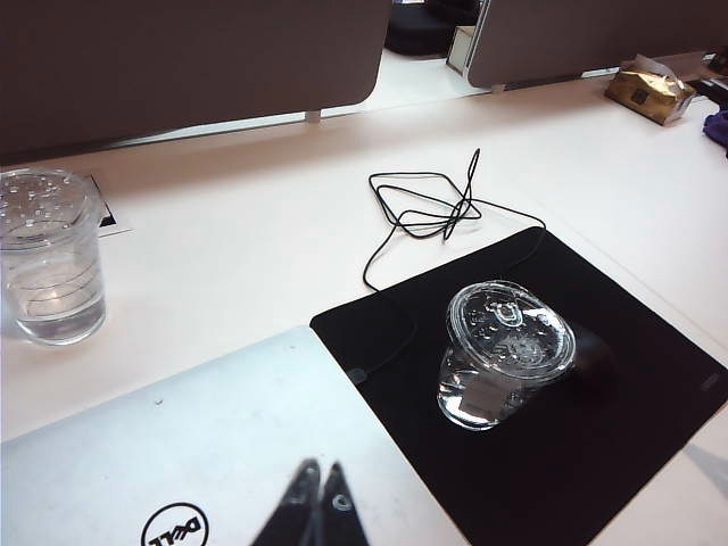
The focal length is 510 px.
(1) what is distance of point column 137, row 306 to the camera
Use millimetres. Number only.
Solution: 477
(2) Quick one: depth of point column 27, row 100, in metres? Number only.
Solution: 0.54
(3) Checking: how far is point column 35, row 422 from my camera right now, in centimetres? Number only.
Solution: 38
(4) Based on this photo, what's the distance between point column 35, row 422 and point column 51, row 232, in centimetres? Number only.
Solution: 14
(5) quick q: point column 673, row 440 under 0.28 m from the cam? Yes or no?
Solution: No.
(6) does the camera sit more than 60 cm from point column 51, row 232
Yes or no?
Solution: No.
